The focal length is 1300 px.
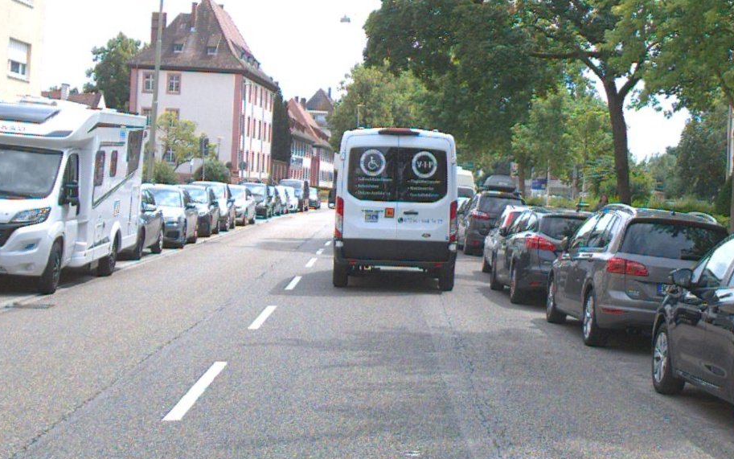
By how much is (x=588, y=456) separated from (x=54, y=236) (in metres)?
12.5

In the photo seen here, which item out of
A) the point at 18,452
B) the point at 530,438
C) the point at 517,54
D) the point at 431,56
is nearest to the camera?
the point at 18,452

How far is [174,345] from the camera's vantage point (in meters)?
13.2

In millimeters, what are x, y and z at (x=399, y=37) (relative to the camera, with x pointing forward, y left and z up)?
(37972, -954, 5369)

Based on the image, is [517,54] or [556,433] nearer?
[556,433]

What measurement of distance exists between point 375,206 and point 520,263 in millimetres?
2420

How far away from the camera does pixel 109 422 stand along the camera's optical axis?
880 centimetres

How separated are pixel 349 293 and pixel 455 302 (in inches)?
73.3

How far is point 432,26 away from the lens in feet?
130

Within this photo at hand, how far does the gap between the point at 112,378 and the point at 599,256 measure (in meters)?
6.28

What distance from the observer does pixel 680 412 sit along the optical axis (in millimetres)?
10045

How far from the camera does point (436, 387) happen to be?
410 inches

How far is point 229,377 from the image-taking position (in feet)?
35.7

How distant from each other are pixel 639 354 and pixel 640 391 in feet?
10.1

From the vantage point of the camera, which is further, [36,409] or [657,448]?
[36,409]

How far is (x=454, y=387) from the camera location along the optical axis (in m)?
10.5

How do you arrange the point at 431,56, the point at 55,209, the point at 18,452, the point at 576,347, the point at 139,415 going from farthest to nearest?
the point at 431,56 → the point at 55,209 → the point at 576,347 → the point at 139,415 → the point at 18,452

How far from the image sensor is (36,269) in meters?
18.6

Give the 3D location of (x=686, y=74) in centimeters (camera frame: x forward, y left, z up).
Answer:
(2594, -646, 298)

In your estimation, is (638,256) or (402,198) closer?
(638,256)

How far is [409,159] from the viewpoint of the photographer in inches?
792

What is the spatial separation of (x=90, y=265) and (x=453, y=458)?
1461 cm

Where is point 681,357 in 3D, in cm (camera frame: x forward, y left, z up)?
(1076, -262, -102)
